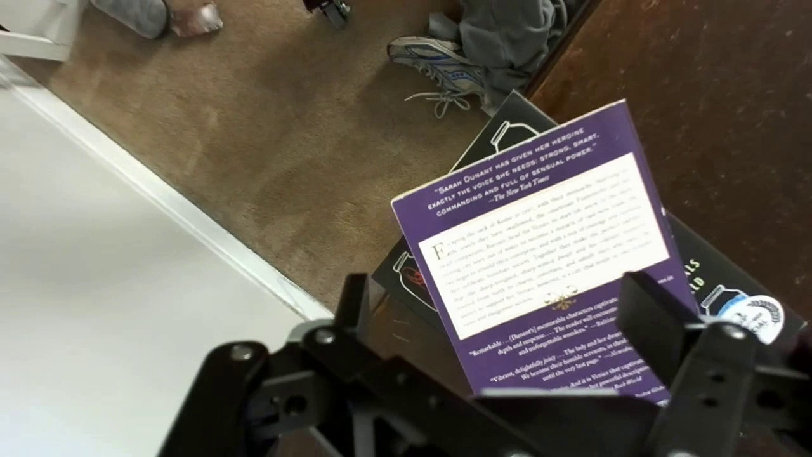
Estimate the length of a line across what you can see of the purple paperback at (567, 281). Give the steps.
Real size ≈ 14.7 cm
Opposite edges: (448, 333), (671, 237)
Size in the image = sqrt((671 - 448)^2 + (333 - 237)^2) = 243 px
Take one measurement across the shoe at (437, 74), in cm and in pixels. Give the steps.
Real size ≈ 17.3 cm
Opposite edges: (427, 36), (447, 109)
Size in the image = sqrt((447 - 427)^2 + (109 - 36)^2) = 76 px
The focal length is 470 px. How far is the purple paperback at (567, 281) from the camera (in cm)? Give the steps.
Depth = focal length * real size / size in the image = 470 * 14.7 / 243 = 28.4 cm
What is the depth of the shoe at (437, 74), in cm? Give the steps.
Depth = focal length * real size / size in the image = 470 * 17.3 / 76 = 107.0 cm
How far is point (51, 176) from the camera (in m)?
0.993
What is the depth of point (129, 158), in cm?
122.5
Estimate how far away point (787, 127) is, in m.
0.281
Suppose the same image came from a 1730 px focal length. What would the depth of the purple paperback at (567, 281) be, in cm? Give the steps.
Depth = focal length * real size / size in the image = 1730 * 14.7 / 243 = 104.7 cm
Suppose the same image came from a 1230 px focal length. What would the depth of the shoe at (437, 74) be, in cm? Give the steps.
Depth = focal length * real size / size in the image = 1230 * 17.3 / 76 = 280.0 cm
